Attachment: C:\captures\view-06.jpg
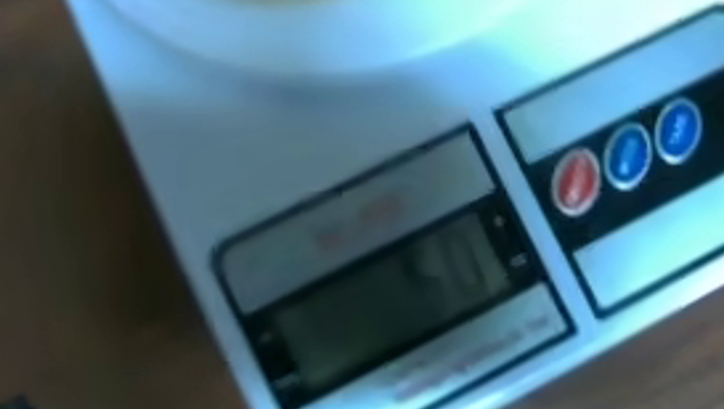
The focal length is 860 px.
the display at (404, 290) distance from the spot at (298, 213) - 3.0 cm
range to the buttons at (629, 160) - 20.1 cm
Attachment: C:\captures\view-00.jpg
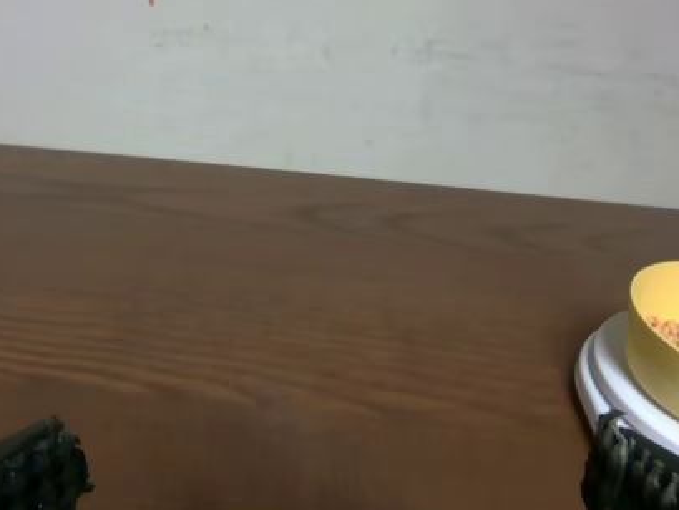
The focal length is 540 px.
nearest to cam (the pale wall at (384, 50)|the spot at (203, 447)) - the spot at (203, 447)
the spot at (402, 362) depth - 35.5 cm
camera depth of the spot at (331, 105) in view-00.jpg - 57.6 cm
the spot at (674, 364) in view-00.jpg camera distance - 26.4 cm
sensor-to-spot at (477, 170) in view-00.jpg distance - 60.8 cm
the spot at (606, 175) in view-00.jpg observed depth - 60.8 cm
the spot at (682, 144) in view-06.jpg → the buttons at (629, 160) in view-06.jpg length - 1.4 cm
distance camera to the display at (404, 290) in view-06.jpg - 19.8 cm
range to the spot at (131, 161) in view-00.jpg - 59.1 cm
